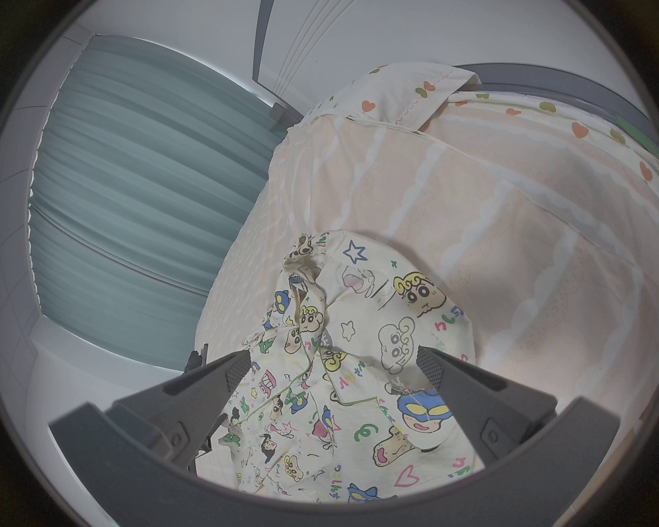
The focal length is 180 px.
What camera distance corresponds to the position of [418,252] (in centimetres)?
16.4

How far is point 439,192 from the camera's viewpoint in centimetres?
15.2

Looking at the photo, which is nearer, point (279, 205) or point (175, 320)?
point (279, 205)

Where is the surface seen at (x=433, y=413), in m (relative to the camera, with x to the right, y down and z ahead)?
(0.078, 0.112, 0.095)

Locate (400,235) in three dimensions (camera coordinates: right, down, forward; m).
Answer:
(0.078, -0.031, 0.183)

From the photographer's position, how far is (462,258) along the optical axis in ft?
0.426

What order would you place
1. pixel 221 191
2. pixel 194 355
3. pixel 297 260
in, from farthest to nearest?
pixel 221 191 → pixel 194 355 → pixel 297 260

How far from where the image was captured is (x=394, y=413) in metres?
0.114

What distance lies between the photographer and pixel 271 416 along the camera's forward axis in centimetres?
22.8

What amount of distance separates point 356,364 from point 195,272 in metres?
1.788

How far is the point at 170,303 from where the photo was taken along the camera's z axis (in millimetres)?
1420

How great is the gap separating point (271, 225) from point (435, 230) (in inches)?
17.56

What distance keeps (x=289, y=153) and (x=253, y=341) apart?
42.0 centimetres

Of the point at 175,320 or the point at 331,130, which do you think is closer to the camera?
the point at 331,130

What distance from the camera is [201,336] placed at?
1039mm

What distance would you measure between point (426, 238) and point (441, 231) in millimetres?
16

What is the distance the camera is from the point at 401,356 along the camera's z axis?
137 mm

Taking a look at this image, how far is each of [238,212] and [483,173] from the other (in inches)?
61.75

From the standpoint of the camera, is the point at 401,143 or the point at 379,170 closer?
the point at 401,143

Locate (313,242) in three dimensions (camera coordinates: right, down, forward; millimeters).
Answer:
(-18, -25, 206)

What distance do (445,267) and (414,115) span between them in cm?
26.0

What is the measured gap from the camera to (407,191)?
7.02 inches

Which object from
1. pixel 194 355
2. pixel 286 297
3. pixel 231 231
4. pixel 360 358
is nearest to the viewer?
pixel 360 358
